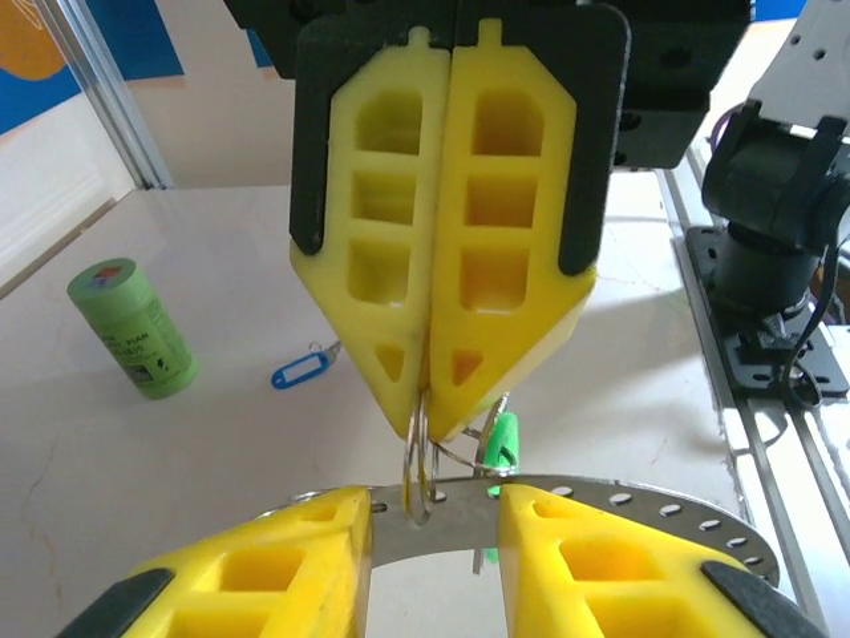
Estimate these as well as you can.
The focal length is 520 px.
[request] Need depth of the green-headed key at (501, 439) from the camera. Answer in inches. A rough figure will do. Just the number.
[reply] 4
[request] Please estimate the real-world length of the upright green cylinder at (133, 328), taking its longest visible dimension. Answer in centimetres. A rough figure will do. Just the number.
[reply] 12
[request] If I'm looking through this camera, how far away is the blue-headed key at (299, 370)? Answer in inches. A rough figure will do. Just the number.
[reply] 17
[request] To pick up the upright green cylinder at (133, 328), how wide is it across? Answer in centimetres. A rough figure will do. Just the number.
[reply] 5
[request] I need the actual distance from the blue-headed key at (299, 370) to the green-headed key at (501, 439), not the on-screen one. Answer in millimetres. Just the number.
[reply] 337
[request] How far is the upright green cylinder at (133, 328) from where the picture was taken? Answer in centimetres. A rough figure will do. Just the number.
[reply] 38
